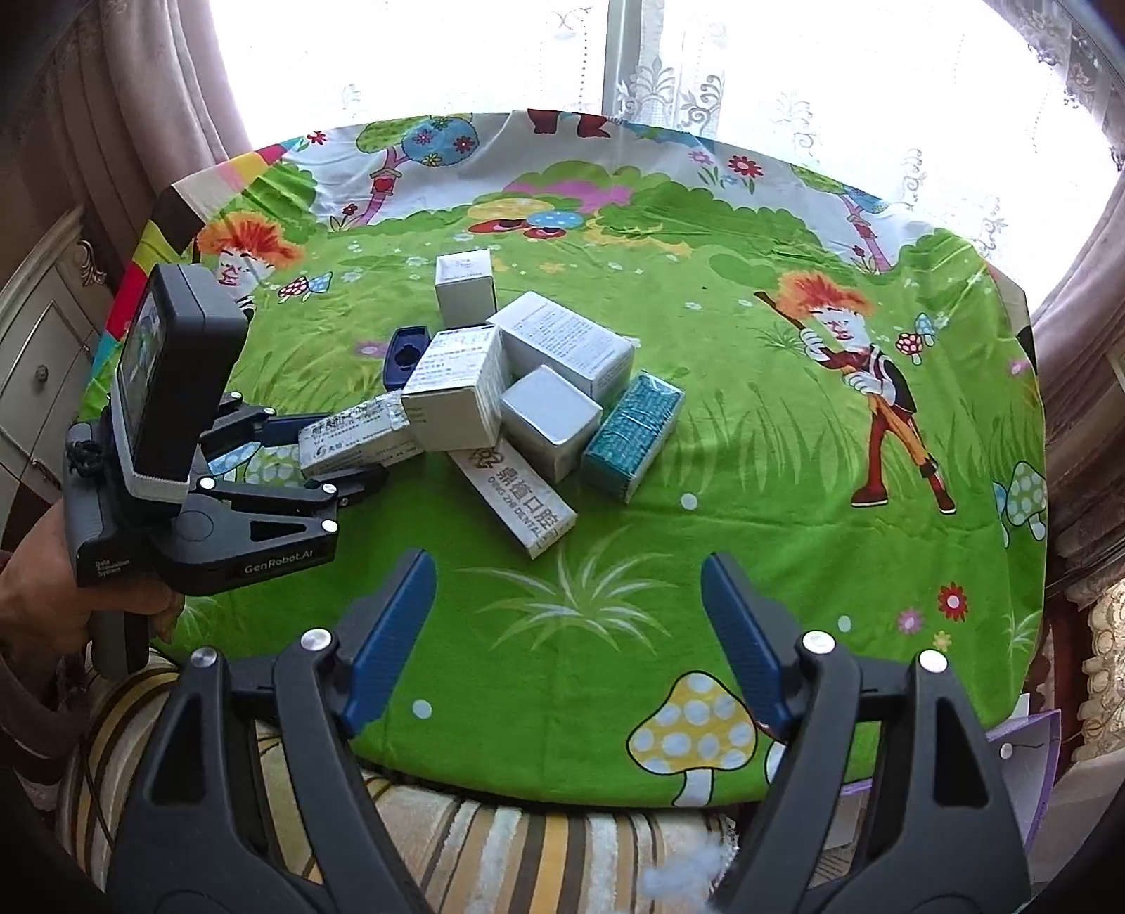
Confirm or deny: the teal textured box seen at (633, 436) is wider than 6 cm.
[1] No
[2] Yes
1
Which is farther out, the larger white box seen at (570, 345) or the small grey-white box seen at (553, 419)?
[1] the larger white box
[2] the small grey-white box
1
How far away does the teal textured box seen at (633, 436) sit from the point where this was shot?
[1] 13.6 cm
[2] 22.1 cm
[3] 35.7 cm
2
